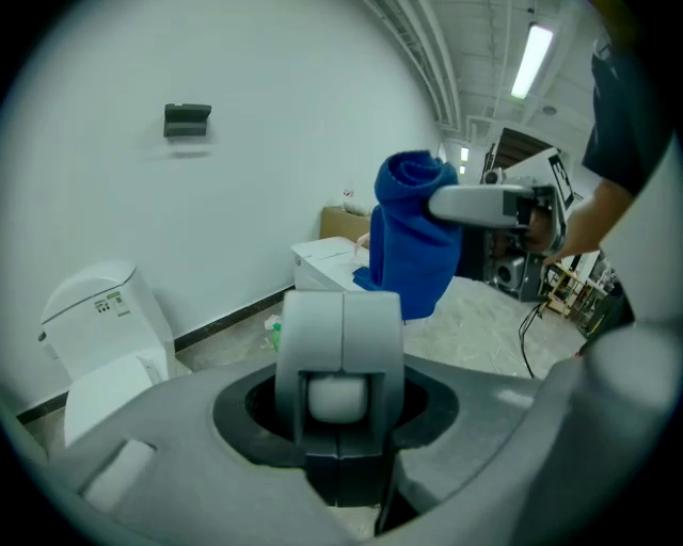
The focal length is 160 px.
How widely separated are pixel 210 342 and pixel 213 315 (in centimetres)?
17.0

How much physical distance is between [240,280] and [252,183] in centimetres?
53.0

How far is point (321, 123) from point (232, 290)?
3.720ft

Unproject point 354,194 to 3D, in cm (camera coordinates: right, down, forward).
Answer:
(13.2, -54.2, 109.0)

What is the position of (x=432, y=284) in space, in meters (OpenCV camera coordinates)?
(0.088, 0.013, 0.134)

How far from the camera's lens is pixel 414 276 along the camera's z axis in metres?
0.132

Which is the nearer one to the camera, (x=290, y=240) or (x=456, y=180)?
(x=456, y=180)

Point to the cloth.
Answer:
(415,251)

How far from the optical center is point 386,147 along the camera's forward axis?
1.375m

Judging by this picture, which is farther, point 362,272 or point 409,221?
point 362,272

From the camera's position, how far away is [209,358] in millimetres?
669

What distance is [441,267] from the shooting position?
0.122m

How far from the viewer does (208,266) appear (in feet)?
2.190

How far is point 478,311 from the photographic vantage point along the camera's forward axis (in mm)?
1221

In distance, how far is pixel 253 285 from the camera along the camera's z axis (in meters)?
0.924

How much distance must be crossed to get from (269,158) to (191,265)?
638 millimetres

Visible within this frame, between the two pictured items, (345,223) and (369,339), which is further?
(345,223)

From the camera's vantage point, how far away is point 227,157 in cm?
53.3
